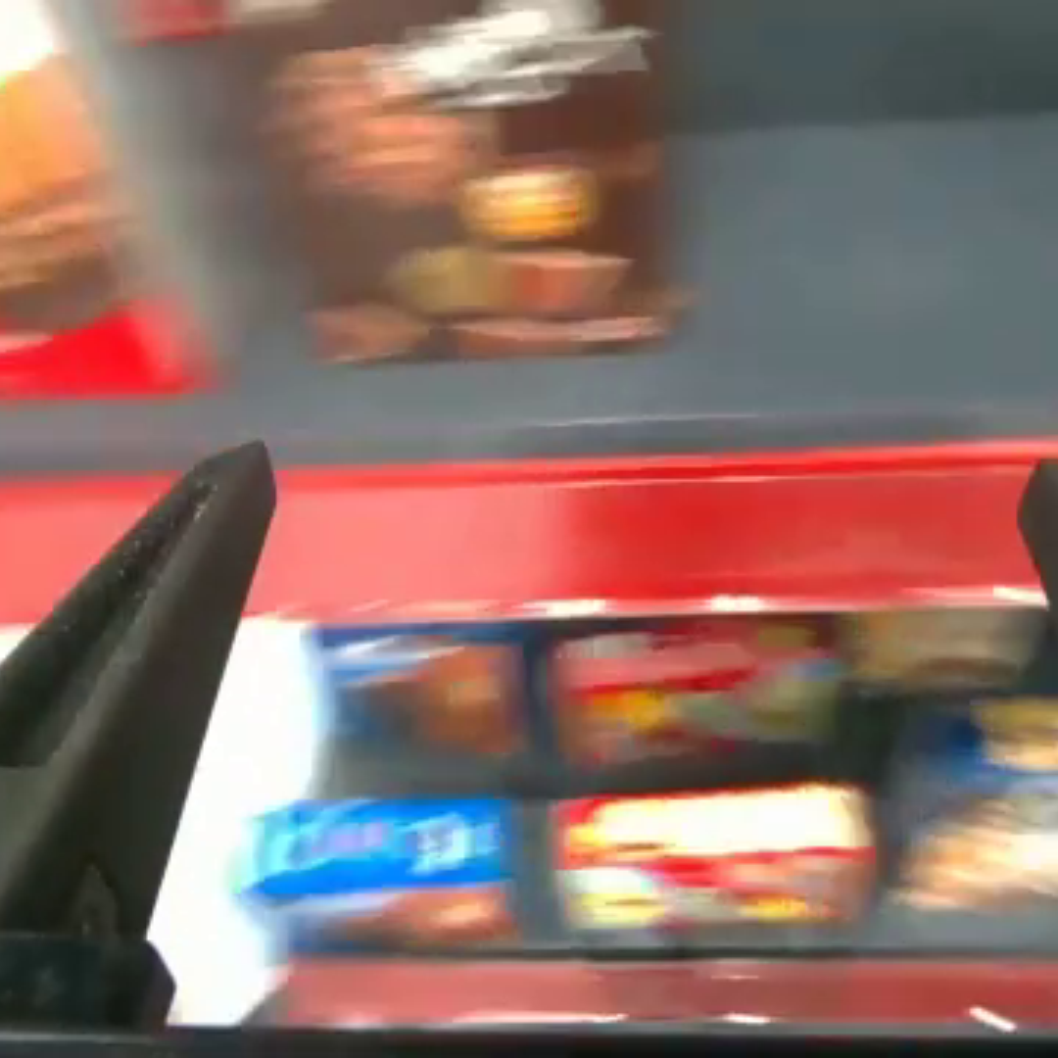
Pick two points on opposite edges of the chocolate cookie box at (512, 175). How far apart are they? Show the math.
True size ≈ 8.0 cm
Edge pixels: (269, 185), (662, 169)
Size in pixels = √((662 - 269)² + (185 - 169)²) = 393 px
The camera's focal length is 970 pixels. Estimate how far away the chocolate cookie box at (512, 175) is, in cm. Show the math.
Depth = focal length × true size / size in pixels = 970 × 8.0 / 393 = 19.7 cm
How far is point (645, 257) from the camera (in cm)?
21.2
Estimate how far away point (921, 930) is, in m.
0.487
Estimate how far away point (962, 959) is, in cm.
48.2
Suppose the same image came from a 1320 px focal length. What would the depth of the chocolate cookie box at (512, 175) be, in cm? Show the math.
Depth = focal length × true size / size in pixels = 1320 × 8.0 / 393 = 26.9 cm
